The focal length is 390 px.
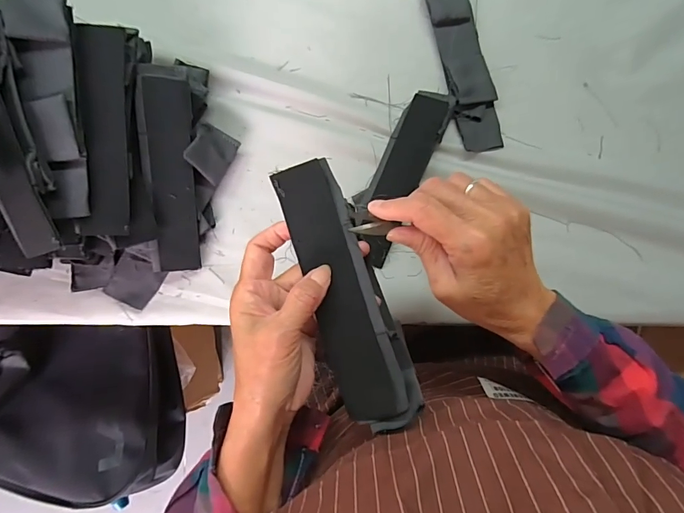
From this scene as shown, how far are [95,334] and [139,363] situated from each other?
10.0 cm

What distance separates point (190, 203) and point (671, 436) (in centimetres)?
43.6

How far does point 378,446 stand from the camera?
25.2 centimetres

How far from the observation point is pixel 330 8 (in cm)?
44.9

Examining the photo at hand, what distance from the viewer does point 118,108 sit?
14.24 inches

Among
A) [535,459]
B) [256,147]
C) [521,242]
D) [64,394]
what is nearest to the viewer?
[535,459]

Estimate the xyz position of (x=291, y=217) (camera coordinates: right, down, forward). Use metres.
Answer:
(-0.036, -0.029, 0.285)

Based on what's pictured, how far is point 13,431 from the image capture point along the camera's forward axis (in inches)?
29.18

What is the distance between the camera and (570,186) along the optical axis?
15.63 inches

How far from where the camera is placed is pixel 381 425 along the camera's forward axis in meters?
0.27

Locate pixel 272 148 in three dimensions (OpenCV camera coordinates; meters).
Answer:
(-0.075, -0.120, 0.433)

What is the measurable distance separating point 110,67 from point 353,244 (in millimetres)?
281

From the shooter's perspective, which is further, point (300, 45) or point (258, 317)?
point (300, 45)

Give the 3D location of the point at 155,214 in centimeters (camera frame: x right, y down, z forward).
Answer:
(-17.8, -4.1, 39.1)

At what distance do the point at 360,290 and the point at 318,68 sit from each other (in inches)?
11.31

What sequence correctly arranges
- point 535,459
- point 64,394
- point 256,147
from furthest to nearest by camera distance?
point 64,394 > point 256,147 > point 535,459

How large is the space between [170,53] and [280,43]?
0.12 m

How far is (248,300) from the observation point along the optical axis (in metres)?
0.27

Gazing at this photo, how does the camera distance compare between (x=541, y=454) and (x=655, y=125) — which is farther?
(x=655, y=125)

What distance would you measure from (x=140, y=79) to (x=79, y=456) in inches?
26.37

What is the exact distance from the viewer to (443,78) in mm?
415

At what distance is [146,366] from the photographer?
77.8cm

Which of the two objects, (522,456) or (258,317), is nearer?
(522,456)
